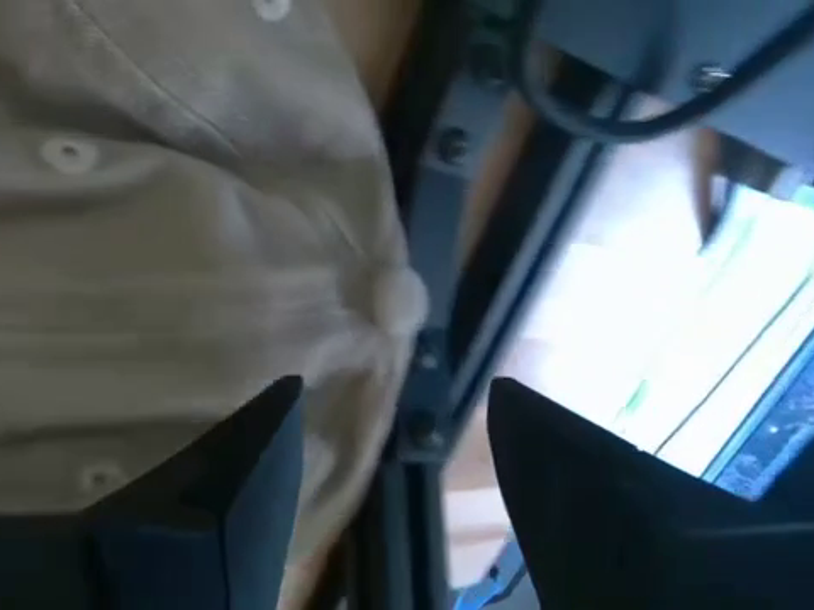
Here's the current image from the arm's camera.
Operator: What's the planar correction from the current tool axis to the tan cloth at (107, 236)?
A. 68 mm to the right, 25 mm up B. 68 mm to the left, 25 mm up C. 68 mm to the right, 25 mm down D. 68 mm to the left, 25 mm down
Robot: B. 68 mm to the left, 25 mm up
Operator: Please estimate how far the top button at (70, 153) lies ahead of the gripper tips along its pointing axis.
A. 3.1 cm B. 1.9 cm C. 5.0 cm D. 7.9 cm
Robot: A. 3.1 cm
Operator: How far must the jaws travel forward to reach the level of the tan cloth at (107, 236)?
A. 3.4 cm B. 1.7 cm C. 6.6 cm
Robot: A. 3.4 cm
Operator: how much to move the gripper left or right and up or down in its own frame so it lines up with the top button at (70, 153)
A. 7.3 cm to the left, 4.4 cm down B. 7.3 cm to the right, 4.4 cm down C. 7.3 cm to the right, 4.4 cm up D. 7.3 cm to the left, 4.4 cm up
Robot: D. 7.3 cm to the left, 4.4 cm up
